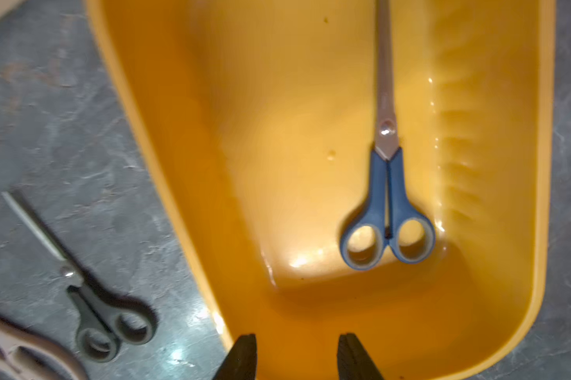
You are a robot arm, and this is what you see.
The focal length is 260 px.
**Question:** If one arm comes in from the left edge of the photo and another from the right, which arm is farther from the blue scissors @ column 387, row 165, left or right?
**Answer:** left

**Question:** Of the two upright gridlines in a rule-of-thirds overlay, which one, right or left, is more distant from the blue scissors @ column 387, row 165?
**Answer:** left

